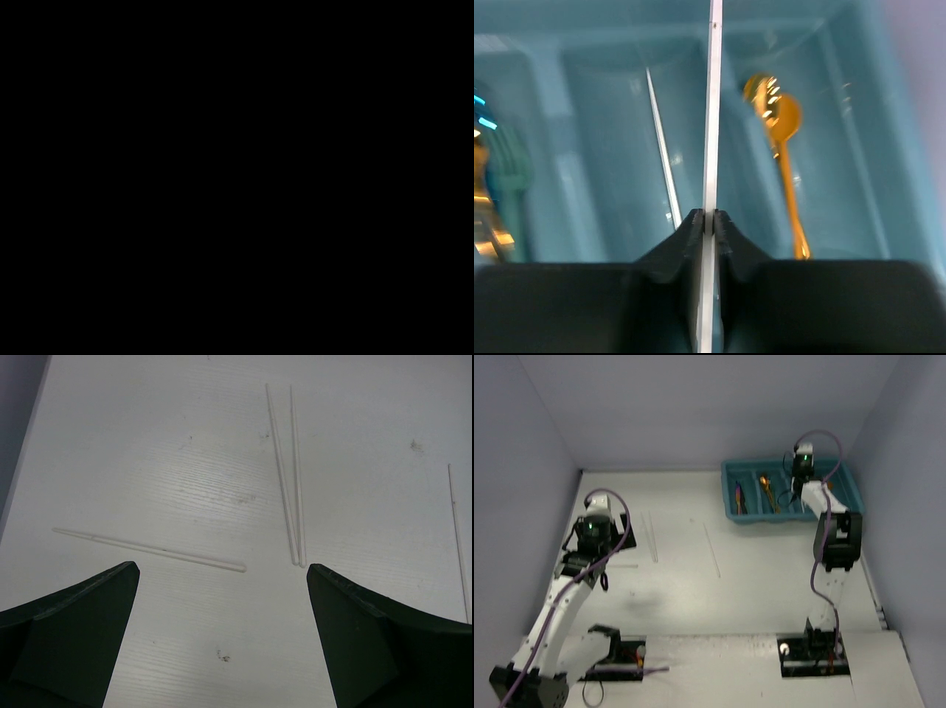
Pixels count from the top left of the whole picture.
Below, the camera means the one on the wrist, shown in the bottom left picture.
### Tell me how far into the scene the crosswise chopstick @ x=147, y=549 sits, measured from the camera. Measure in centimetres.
33.6 centimetres or so.

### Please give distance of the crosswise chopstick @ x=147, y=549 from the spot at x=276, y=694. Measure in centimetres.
That's roughly 22.2 centimetres.

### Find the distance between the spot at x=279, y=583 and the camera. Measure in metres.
Depth: 0.338 metres.

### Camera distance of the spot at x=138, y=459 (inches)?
I'd estimate 13.7 inches.

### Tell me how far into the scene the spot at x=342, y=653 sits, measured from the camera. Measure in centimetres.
Its depth is about 10.4 centimetres.

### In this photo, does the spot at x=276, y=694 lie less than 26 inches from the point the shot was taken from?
yes

